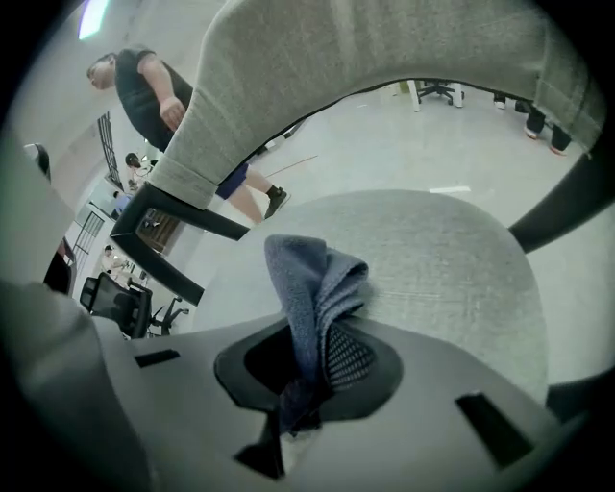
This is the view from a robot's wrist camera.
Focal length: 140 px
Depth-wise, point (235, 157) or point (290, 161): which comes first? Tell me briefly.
In the comparison between point (235, 157) and point (290, 161), the closer to the camera is point (235, 157).

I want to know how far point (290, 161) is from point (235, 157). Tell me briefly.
As the crow flies, point (290, 161) to point (235, 157) is 158.2 cm.

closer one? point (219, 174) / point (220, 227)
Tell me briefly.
Of the two, point (219, 174) and point (220, 227), the one nearest the camera is point (219, 174).

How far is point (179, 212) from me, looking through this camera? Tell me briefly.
The distance from the camera to point (179, 212) is 19.8 cm.

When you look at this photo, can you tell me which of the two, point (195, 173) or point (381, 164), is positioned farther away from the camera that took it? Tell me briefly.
From the camera's viewpoint, the farther of point (195, 173) and point (381, 164) is point (381, 164).

